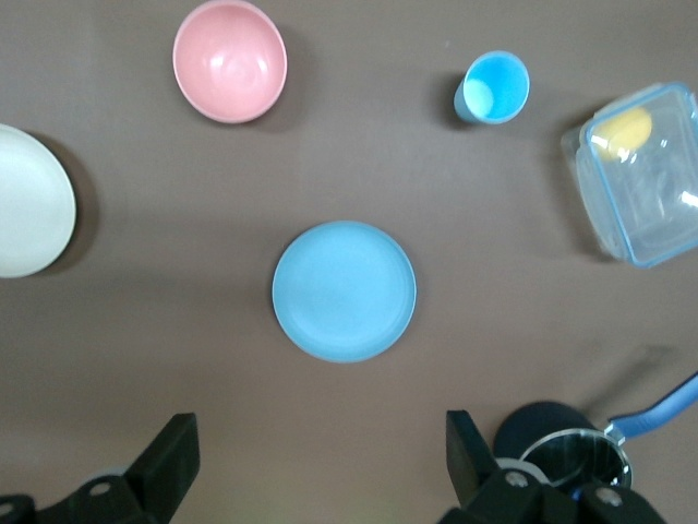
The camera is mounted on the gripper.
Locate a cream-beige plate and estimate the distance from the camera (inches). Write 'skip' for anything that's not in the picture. [27, 201], 22.0 in
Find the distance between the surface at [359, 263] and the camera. 23.6 in.
